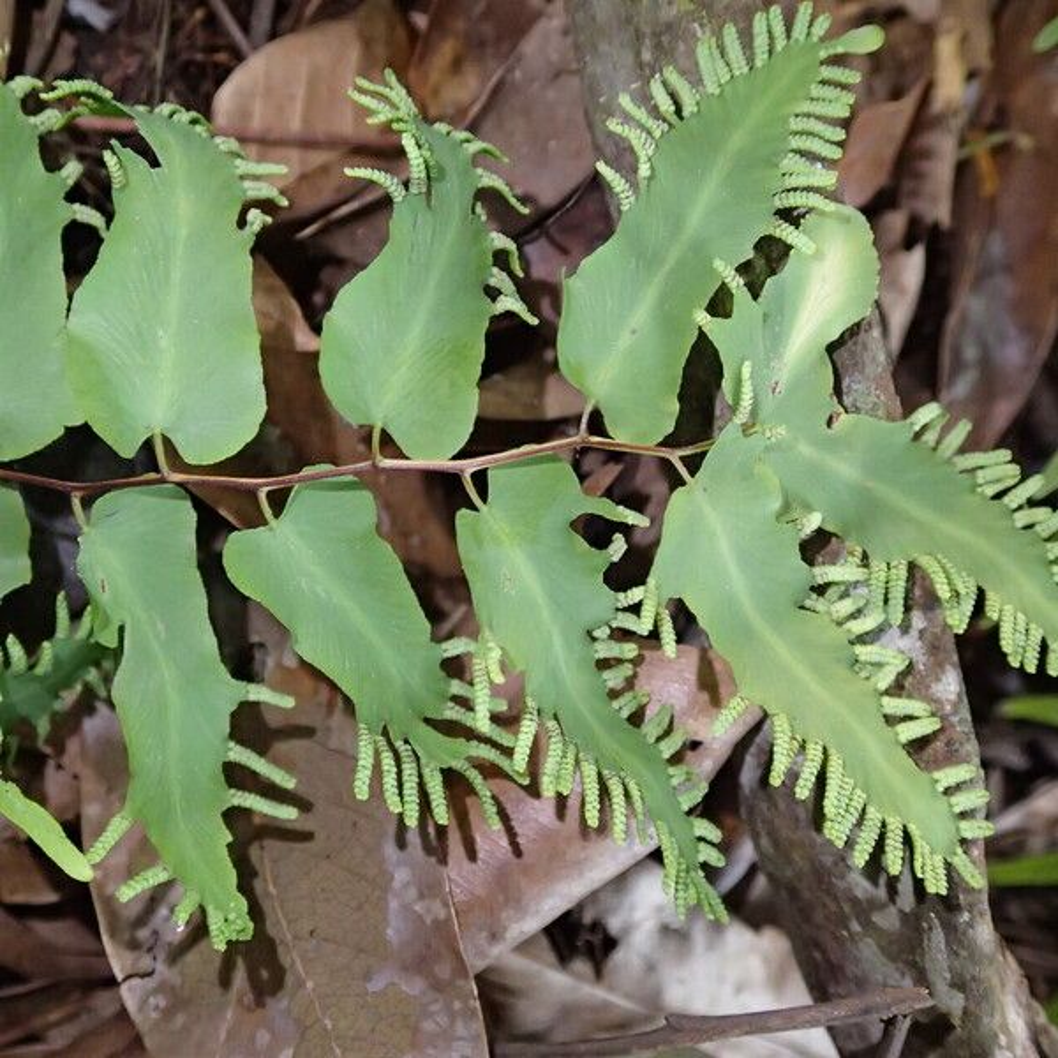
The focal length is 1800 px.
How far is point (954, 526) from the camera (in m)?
0.130
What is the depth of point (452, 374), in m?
0.136
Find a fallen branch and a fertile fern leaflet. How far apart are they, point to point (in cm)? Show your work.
Fallen branch: pixel (734, 1027), depth ≈ 15.5 cm
Fertile fern leaflet: pixel (170, 700), depth ≈ 13.6 cm
Offset in the image plane ≈ 5.4 cm
Depth offset = 15.5 - 13.6 = 1.9 cm
Total distance = √(offset in the image plane² + depth offset²) = √(5.4² + 1.9²) = 5.7 cm
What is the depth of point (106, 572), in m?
0.137
